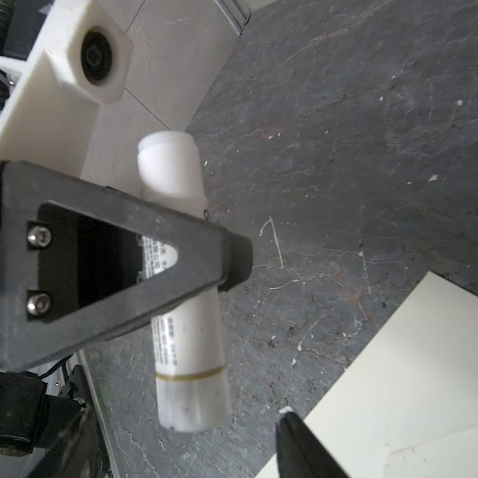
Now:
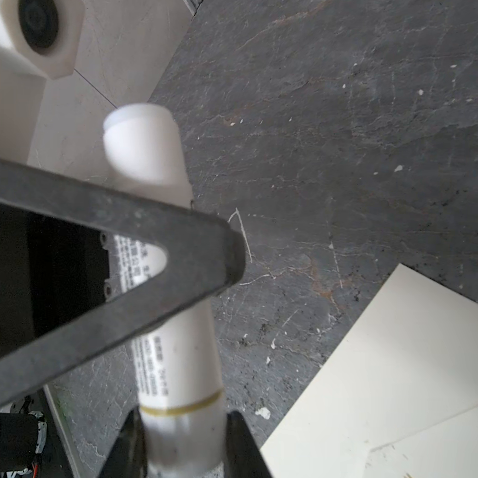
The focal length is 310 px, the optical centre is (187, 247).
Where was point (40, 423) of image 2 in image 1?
[82, 408]
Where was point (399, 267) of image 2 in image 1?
[429, 275]
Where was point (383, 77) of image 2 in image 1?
[422, 88]
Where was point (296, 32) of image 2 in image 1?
[336, 48]
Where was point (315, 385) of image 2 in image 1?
[338, 387]
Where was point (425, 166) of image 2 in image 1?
[461, 175]
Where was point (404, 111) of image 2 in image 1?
[441, 122]
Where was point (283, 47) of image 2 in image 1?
[322, 62]
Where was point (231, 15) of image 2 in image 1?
[274, 34]
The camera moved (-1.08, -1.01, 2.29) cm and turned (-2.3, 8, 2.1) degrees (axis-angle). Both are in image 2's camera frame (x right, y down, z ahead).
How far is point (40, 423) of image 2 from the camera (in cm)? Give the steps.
In image 1: (82, 408)
Lens distortion: small, but non-square pixels can throw off triangulation
Depth by eye ≈ 42.1 cm
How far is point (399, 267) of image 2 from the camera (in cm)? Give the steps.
In image 1: (429, 275)
Lens distortion: small
Without the rotation = (429, 275) rotated by (2.3, -8, -2.1) degrees = (366, 253)
Disparity in x = 366 - 399 = -33 px
Pixels from centre = 366 - 187 = 179 px
Depth = (focal length × move right - pixels from centre × move ahead) / disparity = (310 × (-1.08) - 179 × 2.29) / (-33) = (-334.8 - 409.91) / (-33) = -744.71 / (-33) = 22.6 cm
